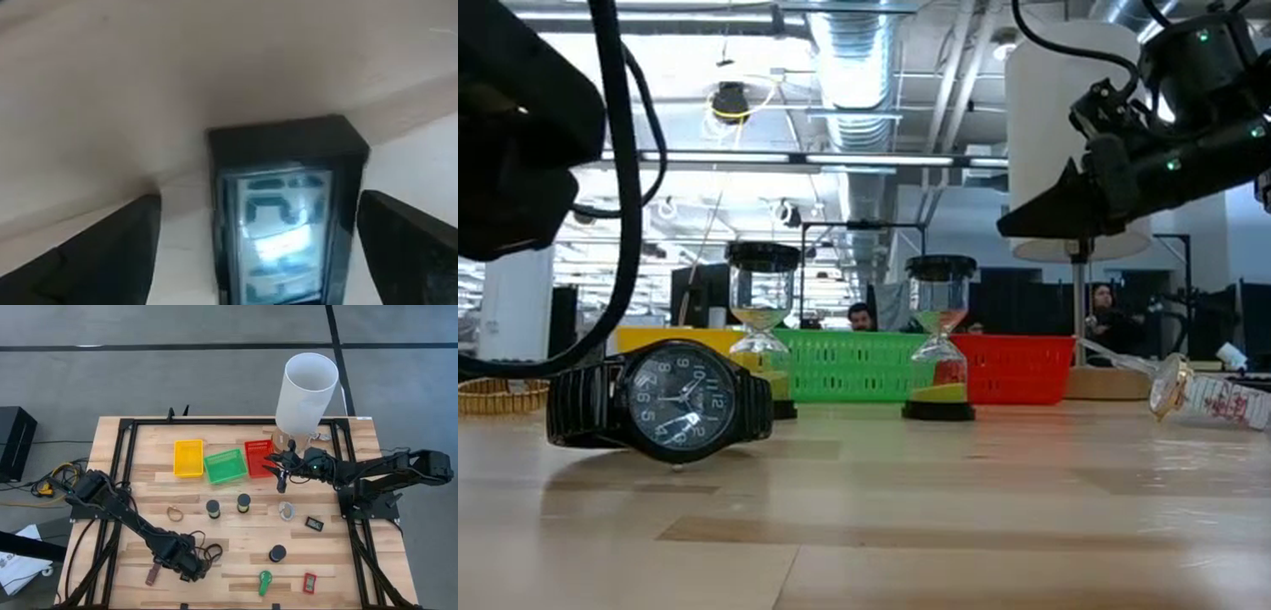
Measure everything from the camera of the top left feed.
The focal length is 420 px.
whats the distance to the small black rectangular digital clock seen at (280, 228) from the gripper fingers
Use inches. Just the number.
0.3
